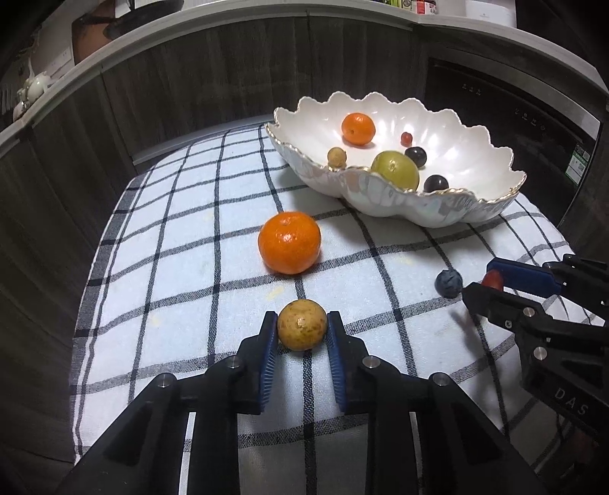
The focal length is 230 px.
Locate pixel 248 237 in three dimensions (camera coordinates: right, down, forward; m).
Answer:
(-0.045, -0.019, 0.194)

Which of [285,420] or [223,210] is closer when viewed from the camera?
[285,420]

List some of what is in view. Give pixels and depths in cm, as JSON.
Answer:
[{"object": "tan longan", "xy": [302, 324], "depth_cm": 10.5}, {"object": "shell bowl", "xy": [400, 201], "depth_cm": 14.0}, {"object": "mandarin", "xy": [289, 242], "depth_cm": 14.8}, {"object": "checked cloth", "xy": [171, 266], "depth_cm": 17.7}]

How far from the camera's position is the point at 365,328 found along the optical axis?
0.138 meters

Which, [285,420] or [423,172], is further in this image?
[423,172]

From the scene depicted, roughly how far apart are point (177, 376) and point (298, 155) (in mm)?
170

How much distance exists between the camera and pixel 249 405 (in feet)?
0.195

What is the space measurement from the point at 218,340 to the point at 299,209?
136 mm

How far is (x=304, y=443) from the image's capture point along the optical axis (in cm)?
9.5

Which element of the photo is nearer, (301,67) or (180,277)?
(180,277)

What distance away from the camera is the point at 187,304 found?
154 mm

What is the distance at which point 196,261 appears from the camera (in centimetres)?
17.9

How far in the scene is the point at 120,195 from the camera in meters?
0.609

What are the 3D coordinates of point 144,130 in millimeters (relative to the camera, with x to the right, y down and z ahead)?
(-462, -379, 494)

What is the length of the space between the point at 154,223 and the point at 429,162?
0.345 m

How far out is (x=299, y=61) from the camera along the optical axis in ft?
1.579

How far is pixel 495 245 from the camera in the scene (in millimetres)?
170

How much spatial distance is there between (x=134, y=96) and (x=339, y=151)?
0.628m
